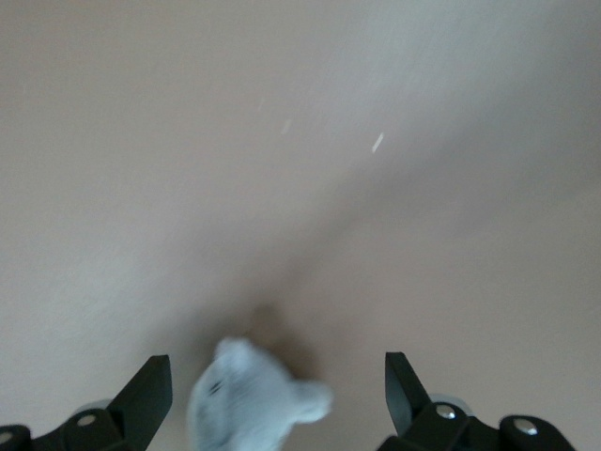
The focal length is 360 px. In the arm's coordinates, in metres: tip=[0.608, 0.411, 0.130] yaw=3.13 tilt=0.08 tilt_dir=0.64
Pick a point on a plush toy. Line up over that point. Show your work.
Plush toy: pixel (247, 401)
Where the gripper would land: (297, 275)
Gap right in the picture ≈ -0.032 m
Gap up in the picture ≈ -0.072 m
Picture right, in the arm's axes = (cos(yaw), sin(yaw)) = (cos(3.13), sin(3.13)) = (-1.000, 0.012)
Picture up, in the arm's axes = (-sin(yaw), cos(yaw)) = (-0.012, -1.000)
Move = gap right · picture right + gap up · picture up = -0.032 · (-1.000, 0.012) + (-0.072) · (-0.012, -1.000) = (0.033, 0.072) m
Goal = tip + move = (0.608, 0.411) + (0.033, 0.072) = (0.641, 0.483) m
Length of the move = √(0.033² + 0.072²) = 0.079 m
Already lined up (within 0.02 m)? 0.079 ≥ 0.02, so no
